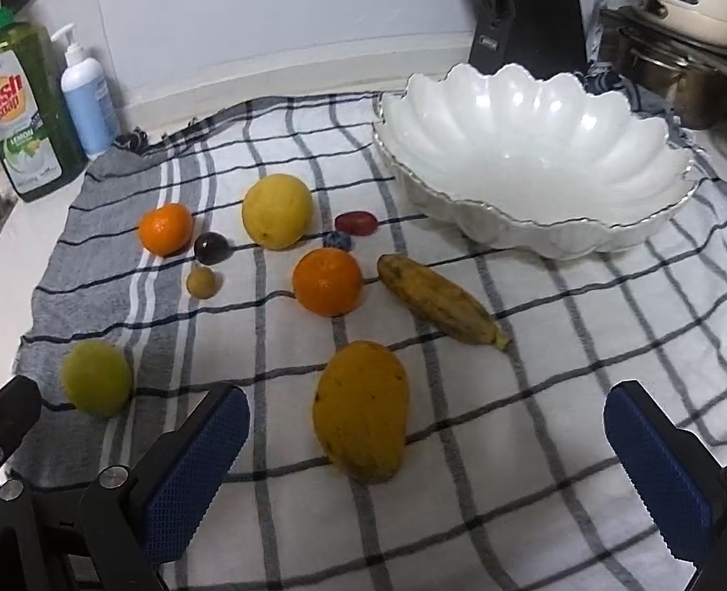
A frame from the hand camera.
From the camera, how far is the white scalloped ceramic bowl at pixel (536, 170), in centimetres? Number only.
38.7

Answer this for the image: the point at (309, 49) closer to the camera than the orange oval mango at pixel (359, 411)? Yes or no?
No.

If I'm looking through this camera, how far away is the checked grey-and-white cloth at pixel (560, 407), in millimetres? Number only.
228

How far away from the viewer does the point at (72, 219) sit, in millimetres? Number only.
385

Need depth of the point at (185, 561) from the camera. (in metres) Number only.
0.186

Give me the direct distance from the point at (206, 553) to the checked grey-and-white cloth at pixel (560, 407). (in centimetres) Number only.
21.6

